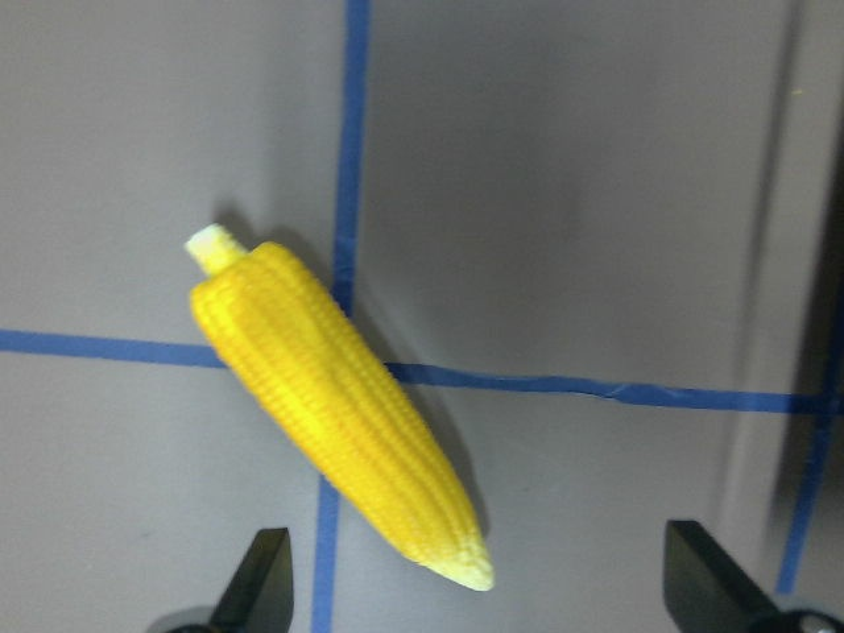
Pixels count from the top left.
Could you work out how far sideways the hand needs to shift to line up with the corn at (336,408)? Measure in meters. Left 0.049 meters.
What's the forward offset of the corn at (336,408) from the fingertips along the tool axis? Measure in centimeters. 9.5 centimeters.
